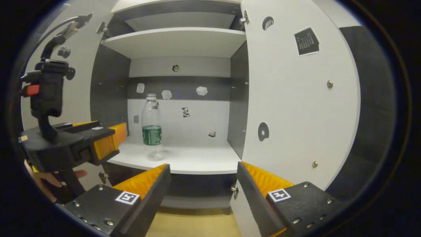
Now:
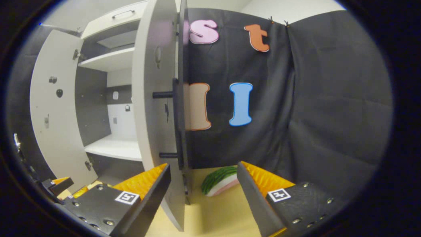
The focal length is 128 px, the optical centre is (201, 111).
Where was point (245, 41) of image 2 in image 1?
hidden
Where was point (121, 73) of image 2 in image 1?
[148, 62]
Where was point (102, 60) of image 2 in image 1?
[133, 38]
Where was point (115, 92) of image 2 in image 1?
[140, 85]
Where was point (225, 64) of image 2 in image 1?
hidden
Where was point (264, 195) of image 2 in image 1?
on the gripper
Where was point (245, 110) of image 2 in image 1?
hidden
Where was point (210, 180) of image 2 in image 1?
hidden
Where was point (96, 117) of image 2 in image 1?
[112, 114]
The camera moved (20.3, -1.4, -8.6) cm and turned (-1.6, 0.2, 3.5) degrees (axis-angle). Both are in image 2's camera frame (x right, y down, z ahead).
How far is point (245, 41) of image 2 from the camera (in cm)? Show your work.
Same point in image 1: hidden, so can't triangulate
Estimated depth ≈ 64.7 cm
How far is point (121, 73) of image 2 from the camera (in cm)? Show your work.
Same point in image 1: (148, 62)
Lens distortion: too large to triangulate
Estimated depth ≈ 60.4 cm
